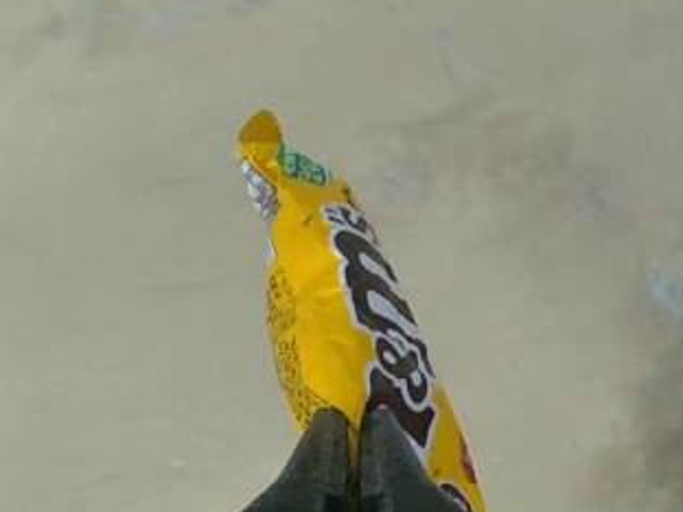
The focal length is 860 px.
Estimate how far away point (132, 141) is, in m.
0.357
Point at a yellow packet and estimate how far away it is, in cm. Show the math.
Position in the image: (344, 338)
Edges: (274, 360), (407, 303)
Size in the image = √((407 - 274)² + (360 - 303)²) = 145 px
Actual size ≈ 2.8 cm
Distance from the camera = focal length · actual size / size in the image = 860 · 2.8 / 145 = 16.6 cm
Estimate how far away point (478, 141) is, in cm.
32.8
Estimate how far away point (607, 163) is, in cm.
31.7
